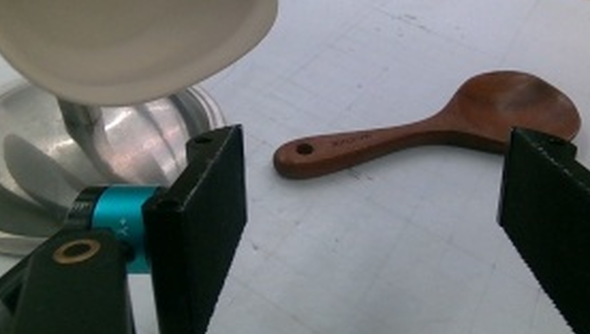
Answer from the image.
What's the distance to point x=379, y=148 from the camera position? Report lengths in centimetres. 26.9 centimeters
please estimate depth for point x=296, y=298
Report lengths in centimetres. 21.3 centimeters
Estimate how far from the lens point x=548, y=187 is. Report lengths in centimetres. 8.4 centimeters
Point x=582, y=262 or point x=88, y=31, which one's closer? point x=582, y=262
